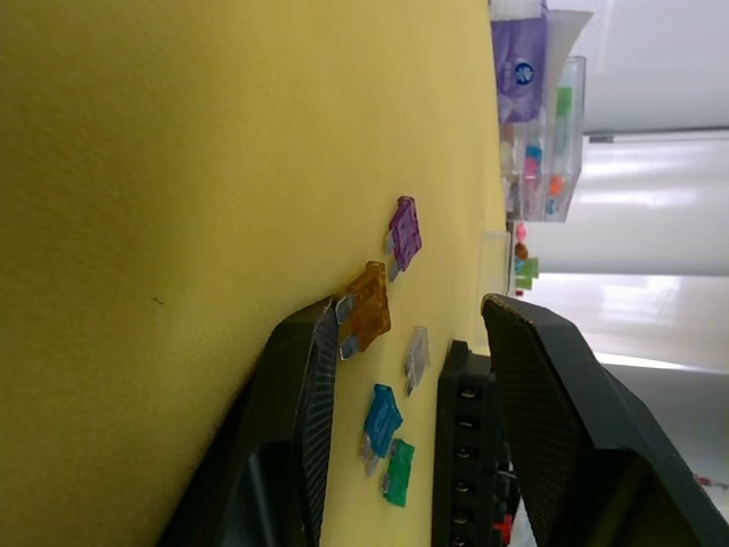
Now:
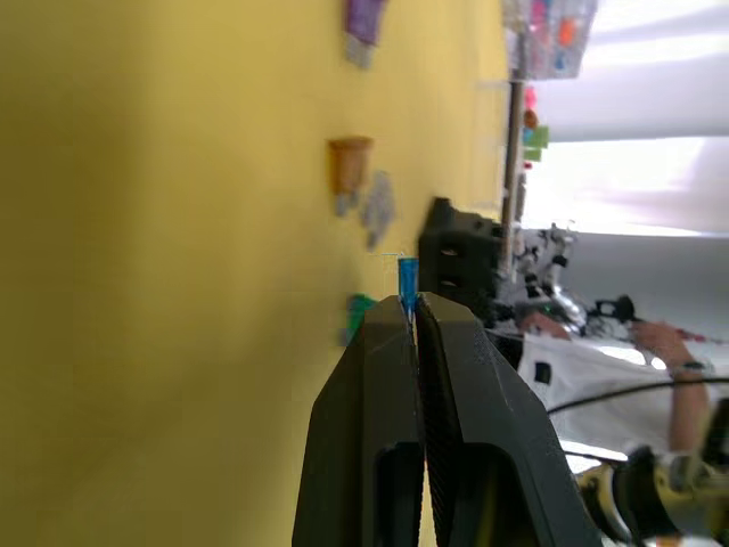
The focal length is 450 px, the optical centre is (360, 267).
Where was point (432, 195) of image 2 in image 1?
[451, 337]
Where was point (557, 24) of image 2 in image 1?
[547, 179]
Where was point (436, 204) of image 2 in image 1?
[454, 345]
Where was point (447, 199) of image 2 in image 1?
[464, 343]
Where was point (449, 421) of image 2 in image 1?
on the gripper
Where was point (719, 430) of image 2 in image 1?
out of view
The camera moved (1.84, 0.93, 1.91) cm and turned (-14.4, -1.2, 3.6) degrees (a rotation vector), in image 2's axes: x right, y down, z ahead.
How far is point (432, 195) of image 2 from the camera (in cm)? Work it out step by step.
Same point in image 1: (451, 337)
Lens distortion: small
Without the rotation = (451, 337) rotated by (14.4, 1.2, -3.6) degrees = (461, 217)
Disparity in x = 461 − 432 = 29 px
Pixels from centre = 461 − 360 = 101 px
Depth = (focal length × move right − pixels from centre × move ahead) / disparity = (450 × 1.84 − 101 × 1.91) / 29 = (828 − 192.91) / 29 = 635.09 / 29 = 21.9 cm
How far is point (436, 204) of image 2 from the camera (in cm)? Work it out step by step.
Same point in image 1: (454, 345)
Lens distortion: small
Without the rotation = (454, 345) rotated by (14.4, 1.2, -3.6) degrees = (464, 225)
Disparity in x = 464 − 436 = 28 px
Pixels from centre = 464 − 360 = 104 px
Depth = (focal length × move right − pixels from centre × move ahead) / disparity = (450 × 1.84 − 104 × 1.91) / 28 = (828 − 198.64) / 28 = 629.36 / 28 = 22.5 cm
